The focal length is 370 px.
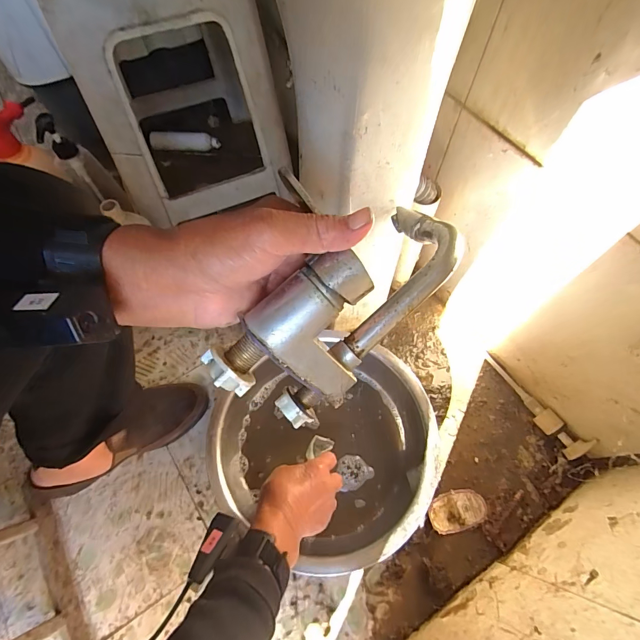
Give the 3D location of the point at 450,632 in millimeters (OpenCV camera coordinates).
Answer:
(171, 409, 478)

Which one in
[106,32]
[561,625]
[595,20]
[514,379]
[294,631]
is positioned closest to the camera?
[595,20]

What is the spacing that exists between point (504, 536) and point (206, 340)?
0.63 m

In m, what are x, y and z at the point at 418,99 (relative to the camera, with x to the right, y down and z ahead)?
(0.087, -0.195, 0.324)

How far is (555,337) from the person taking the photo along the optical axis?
56.1 cm

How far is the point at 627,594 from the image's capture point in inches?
13.79

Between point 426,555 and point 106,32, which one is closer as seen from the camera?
point 106,32

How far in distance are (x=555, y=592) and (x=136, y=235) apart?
0.56 meters

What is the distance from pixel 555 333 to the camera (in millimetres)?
556

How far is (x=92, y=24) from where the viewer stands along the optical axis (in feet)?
1.58

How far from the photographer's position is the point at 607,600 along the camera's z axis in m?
0.36

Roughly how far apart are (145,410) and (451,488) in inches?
20.77

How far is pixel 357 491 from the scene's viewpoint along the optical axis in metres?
0.59

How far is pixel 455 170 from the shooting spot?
1.827ft

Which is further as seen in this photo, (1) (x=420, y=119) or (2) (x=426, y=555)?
(2) (x=426, y=555)

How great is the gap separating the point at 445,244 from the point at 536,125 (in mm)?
228

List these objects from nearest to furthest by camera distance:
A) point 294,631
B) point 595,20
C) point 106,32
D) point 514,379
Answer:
point 595,20 → point 106,32 → point 294,631 → point 514,379

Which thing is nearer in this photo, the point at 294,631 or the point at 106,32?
the point at 106,32

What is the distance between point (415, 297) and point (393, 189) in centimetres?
16.0

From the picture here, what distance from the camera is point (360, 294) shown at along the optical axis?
0.25 metres

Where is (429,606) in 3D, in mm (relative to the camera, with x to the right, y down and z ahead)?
(164, 430, 549)

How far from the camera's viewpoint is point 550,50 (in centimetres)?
37.5

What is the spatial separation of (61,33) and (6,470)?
686mm
